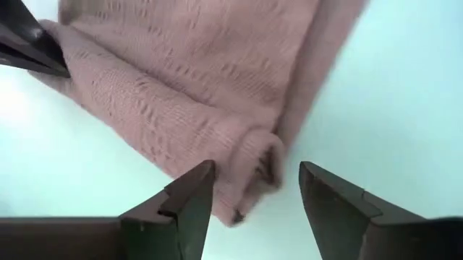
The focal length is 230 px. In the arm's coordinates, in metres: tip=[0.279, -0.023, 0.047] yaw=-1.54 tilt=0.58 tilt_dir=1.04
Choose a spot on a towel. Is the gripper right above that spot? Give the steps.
Towel: at (182, 64)
Spot straight below the gripper: (255, 170)
Offset right in the image ≈ -0.077 m
Offset up in the image ≈ 0.064 m
Image right, in the arm's axes = (cos(yaw), sin(yaw)) = (cos(-1.54), sin(-1.54)) = (0.031, -1.000)
Image up, in the arm's axes = (-sin(yaw), cos(yaw)) = (1.000, 0.031)
Move = offset right × image right + offset up × image up = -0.077 × (0.031, -1.000) + 0.064 × (1.000, 0.031) = (0.062, 0.079) m
New position = tip + move = (0.279, -0.023) + (0.062, 0.079) = (0.341, 0.056) m
Length of the move = √(0.062² + 0.079²) = 0.100 m
Lined up (within 0.02 m)? 0.100 ≥ 0.02, so no
